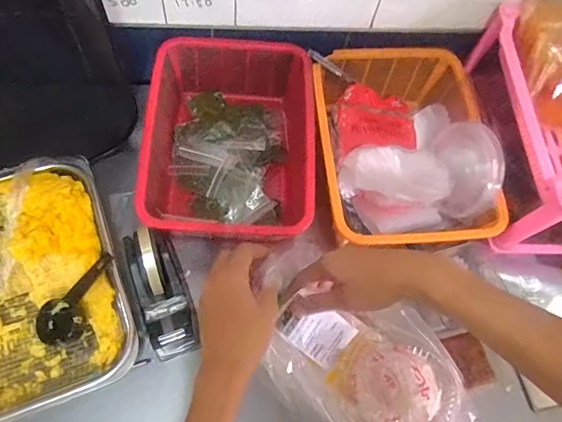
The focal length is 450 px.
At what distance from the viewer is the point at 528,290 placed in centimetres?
63.0

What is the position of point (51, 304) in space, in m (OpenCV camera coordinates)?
(-0.289, 0.118, 0.548)

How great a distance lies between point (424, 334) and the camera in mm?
514

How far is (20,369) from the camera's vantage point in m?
0.52

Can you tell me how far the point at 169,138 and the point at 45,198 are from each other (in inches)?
7.90

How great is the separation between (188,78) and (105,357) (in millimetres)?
432

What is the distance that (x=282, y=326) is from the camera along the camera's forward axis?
0.49 m

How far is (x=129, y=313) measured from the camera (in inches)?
20.98

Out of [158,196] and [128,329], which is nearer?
[128,329]

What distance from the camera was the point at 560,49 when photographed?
570 mm

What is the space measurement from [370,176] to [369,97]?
6.12 inches

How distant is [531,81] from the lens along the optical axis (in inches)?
22.95

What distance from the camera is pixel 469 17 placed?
63.2 centimetres

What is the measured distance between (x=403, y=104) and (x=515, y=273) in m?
0.30

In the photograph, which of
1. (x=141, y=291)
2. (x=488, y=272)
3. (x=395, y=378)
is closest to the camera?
(x=395, y=378)

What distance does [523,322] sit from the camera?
1.258ft

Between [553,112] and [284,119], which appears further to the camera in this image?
[284,119]

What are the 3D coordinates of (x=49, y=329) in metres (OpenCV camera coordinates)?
(-0.288, 0.147, 0.540)

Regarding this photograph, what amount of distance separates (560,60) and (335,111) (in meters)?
0.28

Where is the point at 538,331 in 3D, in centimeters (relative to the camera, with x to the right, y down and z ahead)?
(20.6, 9.6, 37.9)

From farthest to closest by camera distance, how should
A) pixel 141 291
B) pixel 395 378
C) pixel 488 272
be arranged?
pixel 488 272 > pixel 141 291 > pixel 395 378

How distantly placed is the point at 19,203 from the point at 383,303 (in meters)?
0.45

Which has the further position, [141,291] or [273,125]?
[273,125]
